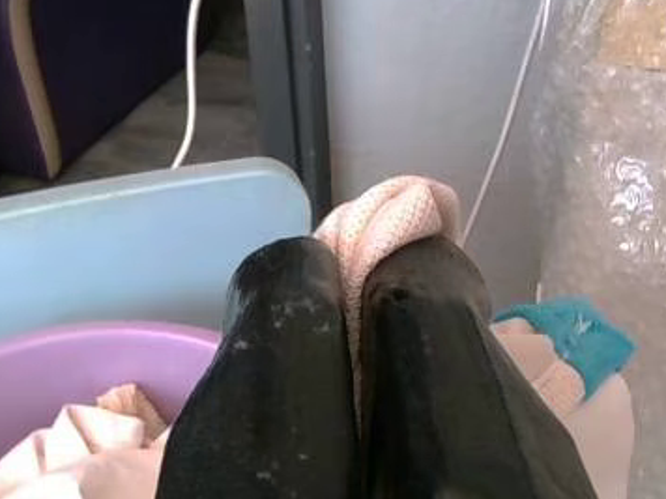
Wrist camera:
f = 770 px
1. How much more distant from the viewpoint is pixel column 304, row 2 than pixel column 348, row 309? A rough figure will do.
77 cm
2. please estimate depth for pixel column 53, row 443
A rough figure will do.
45 cm
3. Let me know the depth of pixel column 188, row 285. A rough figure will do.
54 cm
